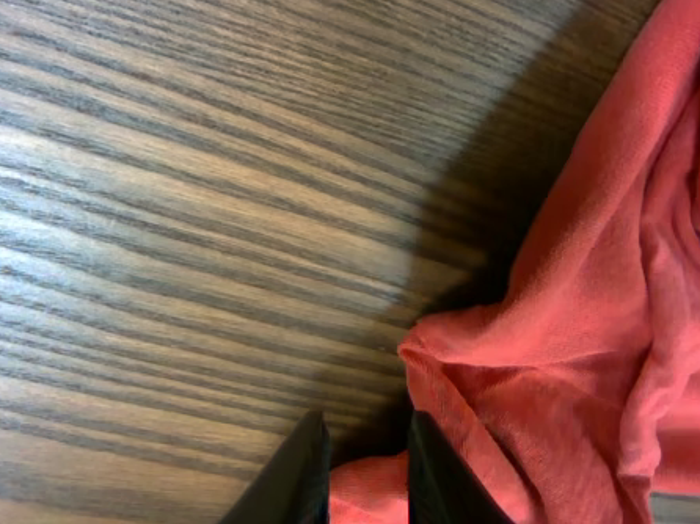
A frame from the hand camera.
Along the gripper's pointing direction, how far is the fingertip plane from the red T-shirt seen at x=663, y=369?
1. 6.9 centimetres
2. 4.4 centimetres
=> 2
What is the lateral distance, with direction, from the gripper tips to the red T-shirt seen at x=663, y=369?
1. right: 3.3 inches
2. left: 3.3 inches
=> 1
